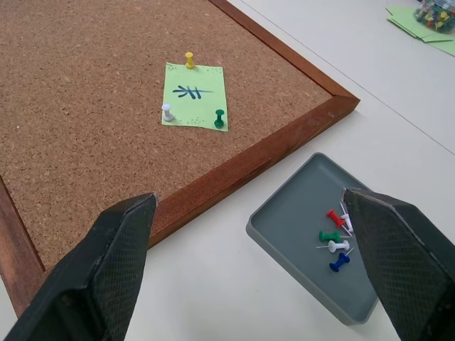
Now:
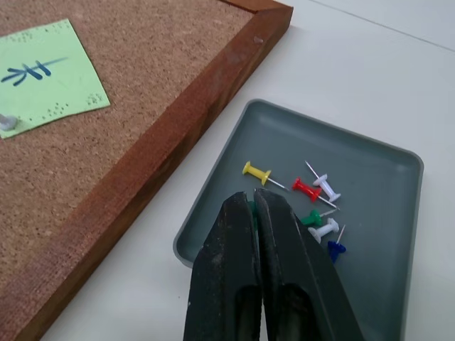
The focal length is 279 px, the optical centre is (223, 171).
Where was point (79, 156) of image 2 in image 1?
[204, 150]
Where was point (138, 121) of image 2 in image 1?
[243, 141]
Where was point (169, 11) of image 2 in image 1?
[277, 76]
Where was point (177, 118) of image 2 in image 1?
[267, 147]
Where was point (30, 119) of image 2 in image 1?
[180, 120]
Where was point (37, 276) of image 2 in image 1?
[171, 207]
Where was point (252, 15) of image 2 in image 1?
[331, 97]
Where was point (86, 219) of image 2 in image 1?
[203, 187]
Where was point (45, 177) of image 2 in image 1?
[183, 155]
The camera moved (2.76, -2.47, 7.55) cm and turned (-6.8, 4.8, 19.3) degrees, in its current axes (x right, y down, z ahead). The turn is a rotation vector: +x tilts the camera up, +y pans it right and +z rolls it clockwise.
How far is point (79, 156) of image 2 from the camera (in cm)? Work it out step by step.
In image 1: (204, 150)
Lens distortion: small
With the camera's turn undone = (204, 150) rotated by (6.8, -4.8, -19.3) degrees = (169, 128)
Disparity in x = 169 - 79 = 90 px
Pixels from centre = 169 - 223 = -54 px
Depth = (focal length * move right - pixels from centre * move ahead) / disparity = (279 * 2.76 - (-54) * 7.55) / 90 = (770.04 - (-407.7)) / 90 = 1177.74 / 90 = 13.1 cm
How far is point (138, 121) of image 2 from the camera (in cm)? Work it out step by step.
In image 1: (243, 141)
Lens distortion: small
With the camera's turn undone = (243, 141) rotated by (6.8, -4.8, -19.3) degrees = (203, 106)
Disparity in x = 203 - 138 = 65 px
Pixels from centre = 203 - 223 = -20 px
Depth = (focal length * move right - pixels from centre * move ahead) / disparity = (279 * 2.76 - (-20) * 7.55) / 65 = (770.04 - (-151)) / 65 = 921.04 / 65 = 14.2 cm
